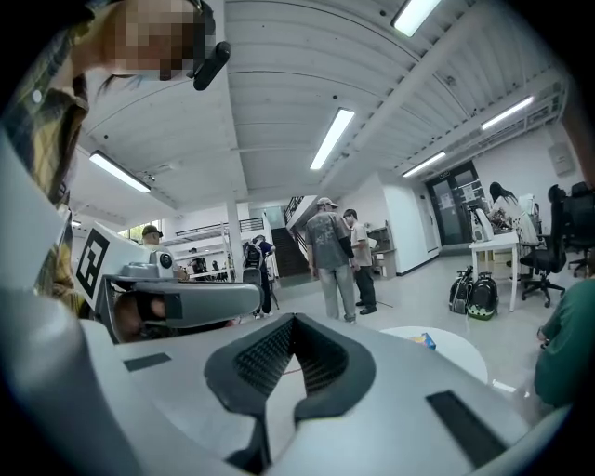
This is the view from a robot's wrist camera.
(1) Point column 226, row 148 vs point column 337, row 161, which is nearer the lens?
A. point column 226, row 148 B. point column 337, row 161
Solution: A
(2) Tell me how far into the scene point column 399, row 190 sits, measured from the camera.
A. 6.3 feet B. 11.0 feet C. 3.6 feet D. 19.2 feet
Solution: B
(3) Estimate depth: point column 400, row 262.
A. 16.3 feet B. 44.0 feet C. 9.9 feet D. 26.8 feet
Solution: C
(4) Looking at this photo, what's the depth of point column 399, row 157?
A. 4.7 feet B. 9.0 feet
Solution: B
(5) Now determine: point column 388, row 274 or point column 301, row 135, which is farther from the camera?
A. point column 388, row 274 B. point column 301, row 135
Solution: A
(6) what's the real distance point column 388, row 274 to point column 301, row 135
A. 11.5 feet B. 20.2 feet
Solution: A
